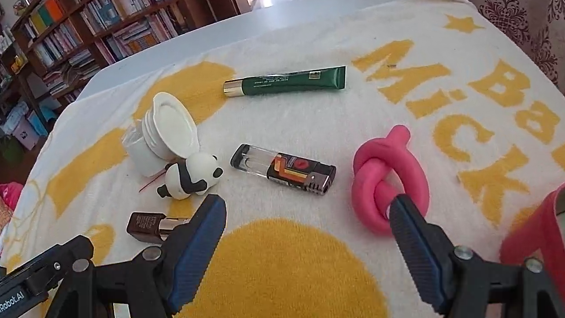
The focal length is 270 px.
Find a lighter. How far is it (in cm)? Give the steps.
Position in the image: (284, 169)
Edges: (278, 182), (286, 153)
Size in pixels = √((286 - 278)² + (182 - 153)²) = 30 px
True size ≈ 2.3 cm
Depth = focal length × true size / size in pixels = 270 × 2.3 / 30 = 20.7 cm
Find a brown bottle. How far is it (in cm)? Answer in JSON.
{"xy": [154, 225], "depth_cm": 16.7}
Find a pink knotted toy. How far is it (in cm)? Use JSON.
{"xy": [385, 179], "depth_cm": 16.3}
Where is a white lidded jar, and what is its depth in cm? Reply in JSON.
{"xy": [167, 133], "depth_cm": 20.2}
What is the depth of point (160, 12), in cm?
121.5
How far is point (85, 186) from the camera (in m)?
0.24
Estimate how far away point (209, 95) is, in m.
0.29
